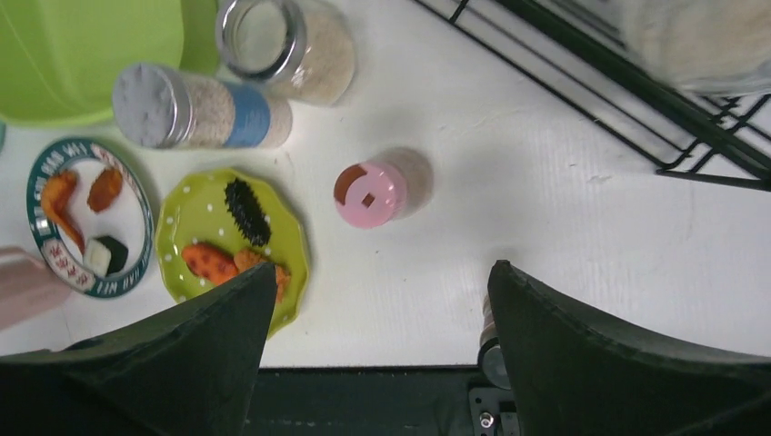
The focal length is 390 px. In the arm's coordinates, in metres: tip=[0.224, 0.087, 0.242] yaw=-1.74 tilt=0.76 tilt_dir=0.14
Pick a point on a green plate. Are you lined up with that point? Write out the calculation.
Green plate: at (196, 220)
Spot straight below the gripper: (455, 200)
Error right in the picture: about -0.288 m
Error up in the picture: about -0.029 m
Picture right, in the arm's axes = (cos(yaw), sin(yaw)) = (cos(-1.74), sin(-1.74)) = (-0.168, -0.986)
Picture up, in the arm's axes = (-sin(yaw), cos(yaw)) = (0.986, -0.168)
Move = error right * picture right + error up * picture up = -0.288 * (-0.168, -0.986) + (-0.029) * (0.986, -0.168) = (0.020, 0.289) m
Goal = tip + move = (0.224, 0.087) + (0.020, 0.289) = (0.244, 0.376) m
Distance to move = sqrt(0.020^2 + 0.289^2) = 0.290 m
Lined up (within 0.02 m)? 0.290 >= 0.02, so no
